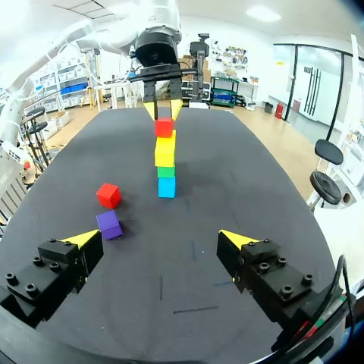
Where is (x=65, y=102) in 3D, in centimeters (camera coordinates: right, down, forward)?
(-327.4, -227.5, 326.5)

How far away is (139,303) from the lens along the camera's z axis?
0.502 ft

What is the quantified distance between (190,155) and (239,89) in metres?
4.432

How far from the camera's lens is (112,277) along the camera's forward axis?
0.175 meters

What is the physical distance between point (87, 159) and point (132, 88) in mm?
3189

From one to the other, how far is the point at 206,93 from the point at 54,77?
4.285 m

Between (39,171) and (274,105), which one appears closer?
(39,171)

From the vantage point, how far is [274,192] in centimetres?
32.6

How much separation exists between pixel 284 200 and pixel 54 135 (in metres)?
3.251

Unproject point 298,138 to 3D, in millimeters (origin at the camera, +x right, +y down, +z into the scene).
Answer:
(2632, -919, 2762)

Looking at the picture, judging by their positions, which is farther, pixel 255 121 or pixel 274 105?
pixel 274 105

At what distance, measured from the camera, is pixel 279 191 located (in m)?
0.327

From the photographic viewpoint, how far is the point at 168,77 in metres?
0.260

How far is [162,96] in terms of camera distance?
11.868 ft

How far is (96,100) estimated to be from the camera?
3.243 metres

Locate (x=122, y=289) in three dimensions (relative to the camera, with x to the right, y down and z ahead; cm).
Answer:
(-7.2, 14.2, 16.3)

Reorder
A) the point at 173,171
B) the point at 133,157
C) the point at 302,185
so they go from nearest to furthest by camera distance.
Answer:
the point at 173,171, the point at 133,157, the point at 302,185

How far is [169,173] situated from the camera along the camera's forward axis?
27.8 centimetres

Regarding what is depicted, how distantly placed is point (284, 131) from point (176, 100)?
3.636 metres

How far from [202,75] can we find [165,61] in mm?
2415

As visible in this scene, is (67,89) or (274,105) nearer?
(67,89)

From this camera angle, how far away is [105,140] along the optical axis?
1.489 ft

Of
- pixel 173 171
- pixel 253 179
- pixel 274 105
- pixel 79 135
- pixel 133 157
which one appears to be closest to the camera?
pixel 173 171
